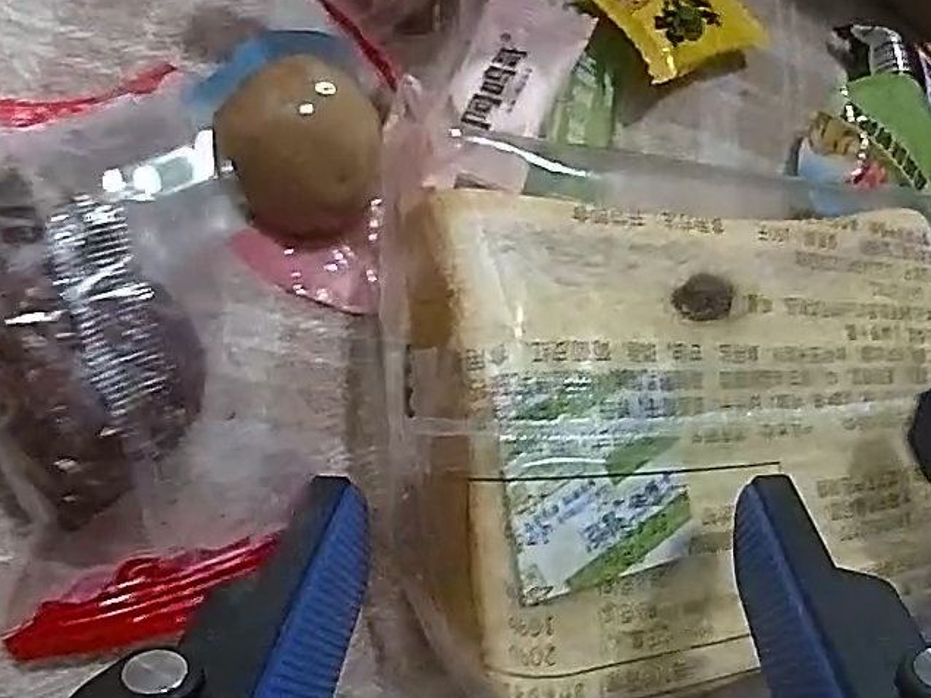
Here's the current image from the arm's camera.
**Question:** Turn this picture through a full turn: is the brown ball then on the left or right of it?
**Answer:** Left

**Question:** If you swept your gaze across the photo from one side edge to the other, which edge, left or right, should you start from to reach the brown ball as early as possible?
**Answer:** Left

